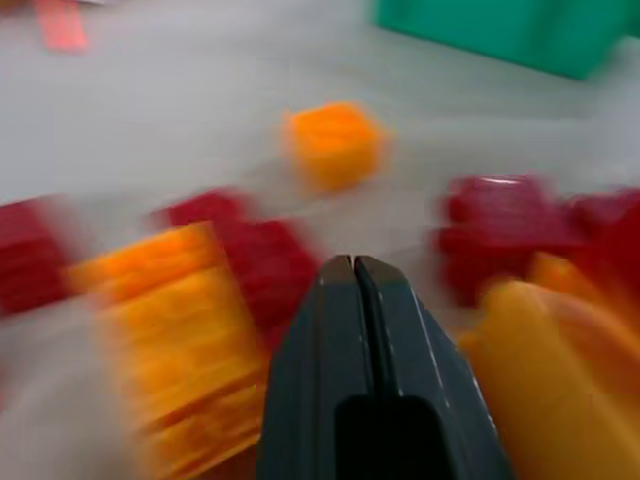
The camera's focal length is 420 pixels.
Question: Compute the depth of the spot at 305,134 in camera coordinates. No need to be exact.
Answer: I'd say 163 mm.

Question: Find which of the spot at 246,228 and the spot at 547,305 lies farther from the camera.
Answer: The spot at 246,228.

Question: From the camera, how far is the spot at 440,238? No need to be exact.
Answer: Maybe 135 mm.

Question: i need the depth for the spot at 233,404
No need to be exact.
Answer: Roughly 88 mm from the viewpoint.

